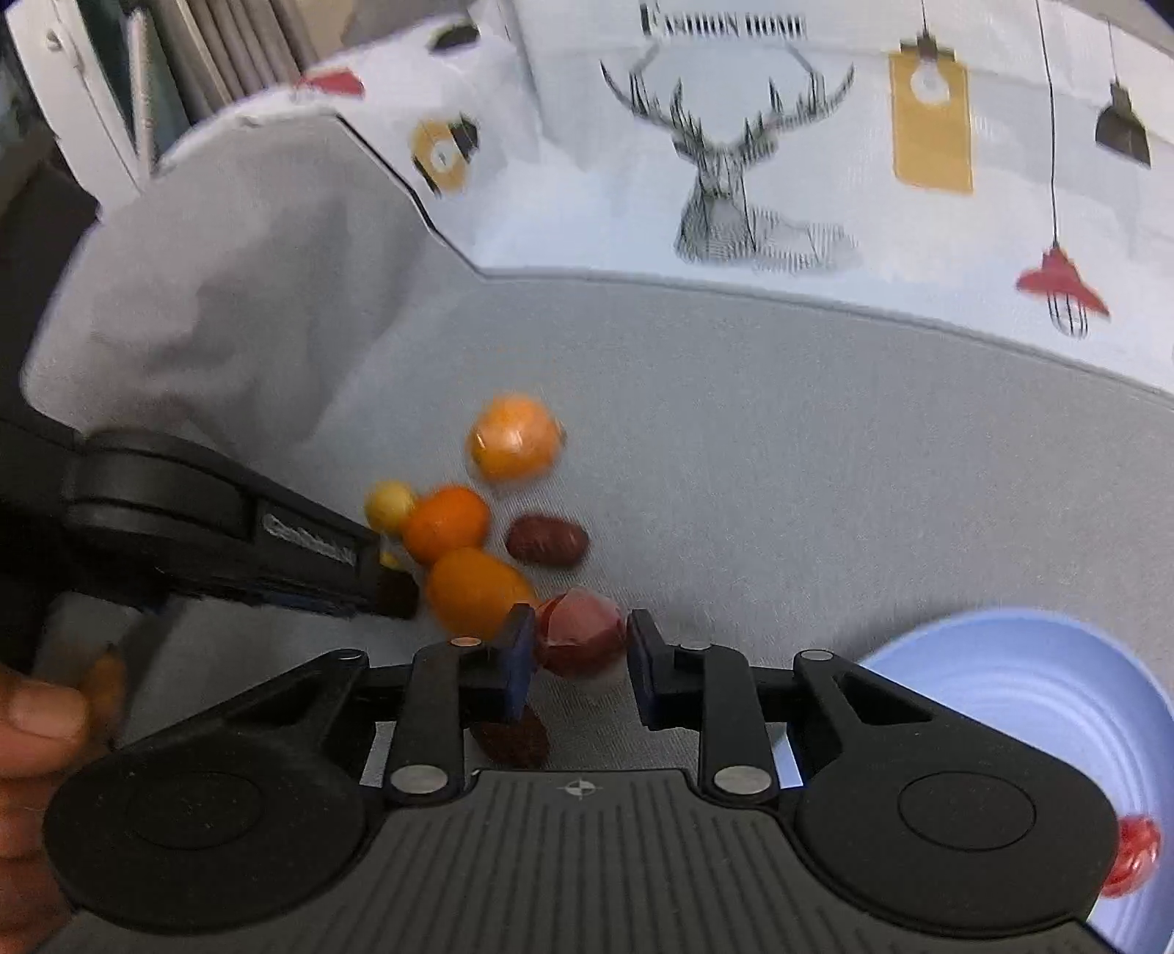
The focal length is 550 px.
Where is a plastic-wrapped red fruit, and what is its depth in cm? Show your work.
Pixel: (580, 624)
Edges: (580, 588), (580, 677)
Span in the image = 677 - 588 = 89 px
Actual span ~ 2.4 cm
Distance from the camera = focal length * actual span / span in the image = 550 * 2.4 / 89 = 14.8 cm
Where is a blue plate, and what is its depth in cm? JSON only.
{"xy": [1012, 650], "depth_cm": 14.2}
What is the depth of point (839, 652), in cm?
17.7
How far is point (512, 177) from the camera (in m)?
0.395
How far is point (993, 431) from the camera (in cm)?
21.2
